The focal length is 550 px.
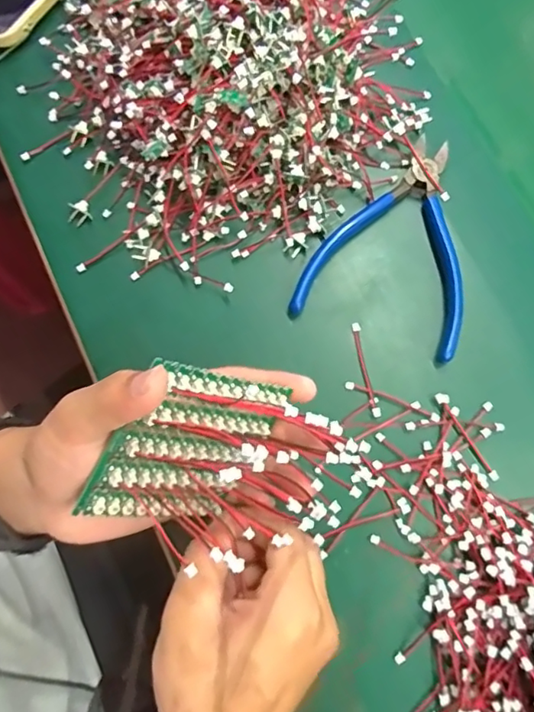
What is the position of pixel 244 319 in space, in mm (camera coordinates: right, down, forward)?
(-14, -24, 351)

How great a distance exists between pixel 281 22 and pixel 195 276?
16.3 cm

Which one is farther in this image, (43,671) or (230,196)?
(43,671)

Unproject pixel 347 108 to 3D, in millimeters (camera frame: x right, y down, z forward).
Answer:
(50, -155, 336)

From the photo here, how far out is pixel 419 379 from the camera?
33.5cm

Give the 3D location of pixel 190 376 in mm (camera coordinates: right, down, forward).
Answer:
(-33, 8, 238)

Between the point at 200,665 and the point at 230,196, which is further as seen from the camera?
the point at 230,196

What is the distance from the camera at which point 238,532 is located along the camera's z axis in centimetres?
28.8

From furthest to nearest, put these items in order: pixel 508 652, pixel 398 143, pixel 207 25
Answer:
pixel 398 143
pixel 207 25
pixel 508 652

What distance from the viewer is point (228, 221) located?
0.344 metres

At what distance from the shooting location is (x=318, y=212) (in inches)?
13.59

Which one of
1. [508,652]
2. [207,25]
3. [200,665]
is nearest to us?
[200,665]

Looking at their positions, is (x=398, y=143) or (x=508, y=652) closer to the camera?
(x=508, y=652)

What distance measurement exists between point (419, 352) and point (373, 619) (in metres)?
0.157

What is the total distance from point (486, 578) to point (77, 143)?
0.364 meters

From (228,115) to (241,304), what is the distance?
114mm

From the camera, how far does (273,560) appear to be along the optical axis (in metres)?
0.258

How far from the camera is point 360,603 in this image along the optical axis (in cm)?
31.6

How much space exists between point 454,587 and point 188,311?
223mm

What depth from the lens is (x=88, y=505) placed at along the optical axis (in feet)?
0.831

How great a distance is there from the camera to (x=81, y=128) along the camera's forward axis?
35.6 centimetres

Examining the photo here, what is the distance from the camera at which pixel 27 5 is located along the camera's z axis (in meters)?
0.366
